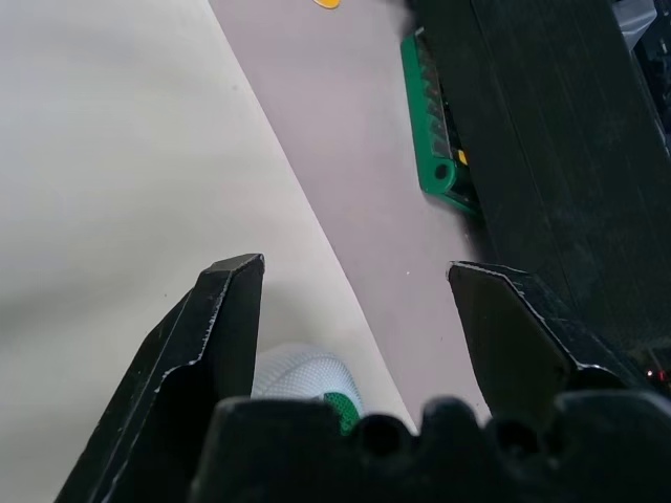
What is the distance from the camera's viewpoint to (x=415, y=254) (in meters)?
0.228

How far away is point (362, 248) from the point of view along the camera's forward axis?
19.2cm

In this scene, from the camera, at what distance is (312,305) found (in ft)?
0.507

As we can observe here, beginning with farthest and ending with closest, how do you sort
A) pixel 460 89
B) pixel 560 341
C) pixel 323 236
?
pixel 460 89 → pixel 323 236 → pixel 560 341

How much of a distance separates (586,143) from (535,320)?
176 millimetres

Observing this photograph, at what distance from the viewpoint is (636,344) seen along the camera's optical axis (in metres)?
0.196

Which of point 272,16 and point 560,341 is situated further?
point 272,16

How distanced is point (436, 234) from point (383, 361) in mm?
105

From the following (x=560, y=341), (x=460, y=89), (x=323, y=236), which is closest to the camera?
(x=560, y=341)

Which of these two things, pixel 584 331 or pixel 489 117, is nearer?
pixel 584 331

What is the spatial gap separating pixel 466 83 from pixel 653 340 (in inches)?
6.42

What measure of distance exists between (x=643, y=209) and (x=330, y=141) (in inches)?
5.89

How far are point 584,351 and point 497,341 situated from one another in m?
0.020

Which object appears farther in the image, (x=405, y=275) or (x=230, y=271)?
(x=405, y=275)

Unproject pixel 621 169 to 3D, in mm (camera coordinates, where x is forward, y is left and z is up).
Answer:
(194, -138, 39)

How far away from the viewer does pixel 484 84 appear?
0.231 m

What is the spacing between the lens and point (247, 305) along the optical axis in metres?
0.086

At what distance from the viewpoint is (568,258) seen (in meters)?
0.211

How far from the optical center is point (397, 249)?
0.710ft

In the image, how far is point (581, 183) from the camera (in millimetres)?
205

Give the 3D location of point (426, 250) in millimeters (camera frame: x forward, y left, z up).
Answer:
(237, -55, 0)

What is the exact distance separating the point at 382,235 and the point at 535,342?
145 mm

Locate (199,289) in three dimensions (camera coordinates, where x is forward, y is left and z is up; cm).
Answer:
(7.5, 2.3, -0.7)
